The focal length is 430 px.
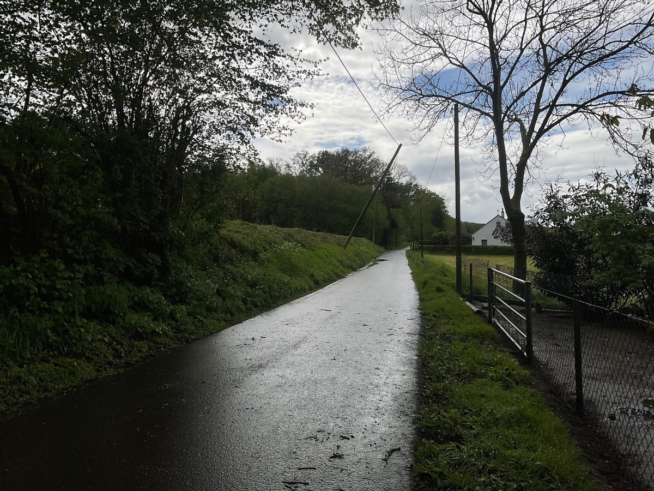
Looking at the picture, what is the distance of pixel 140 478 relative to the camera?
307 centimetres

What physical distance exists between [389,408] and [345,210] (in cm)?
5186

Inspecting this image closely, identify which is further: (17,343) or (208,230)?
(208,230)

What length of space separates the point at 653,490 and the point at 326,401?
2.79m

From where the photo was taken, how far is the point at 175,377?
5367 millimetres

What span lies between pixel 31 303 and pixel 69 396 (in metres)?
1.71

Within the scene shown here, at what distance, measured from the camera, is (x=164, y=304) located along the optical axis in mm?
7957

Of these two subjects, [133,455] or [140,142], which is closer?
[133,455]

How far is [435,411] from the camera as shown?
426 cm

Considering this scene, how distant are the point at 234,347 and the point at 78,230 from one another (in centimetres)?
311

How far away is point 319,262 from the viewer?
2075 cm

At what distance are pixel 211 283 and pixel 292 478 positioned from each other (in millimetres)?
7584

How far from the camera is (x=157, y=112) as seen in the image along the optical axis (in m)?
8.52

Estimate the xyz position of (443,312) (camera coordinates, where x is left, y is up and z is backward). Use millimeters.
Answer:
(-2783, -1602, -10125)

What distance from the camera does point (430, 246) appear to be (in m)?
73.6

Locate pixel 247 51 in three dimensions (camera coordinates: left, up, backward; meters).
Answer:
(1.71, 4.18, -9.15)

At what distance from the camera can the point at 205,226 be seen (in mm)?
9578

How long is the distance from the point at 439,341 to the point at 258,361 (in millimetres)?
3239

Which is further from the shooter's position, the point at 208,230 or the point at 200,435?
the point at 208,230

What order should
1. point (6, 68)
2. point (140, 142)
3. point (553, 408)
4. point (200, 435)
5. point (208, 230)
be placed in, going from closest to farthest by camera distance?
1. point (200, 435)
2. point (553, 408)
3. point (6, 68)
4. point (140, 142)
5. point (208, 230)

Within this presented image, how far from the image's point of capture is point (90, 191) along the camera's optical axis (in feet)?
21.6

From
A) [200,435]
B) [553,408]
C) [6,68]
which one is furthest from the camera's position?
[6,68]

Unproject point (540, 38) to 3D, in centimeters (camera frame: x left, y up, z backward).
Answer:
(-611, 591, -1215)
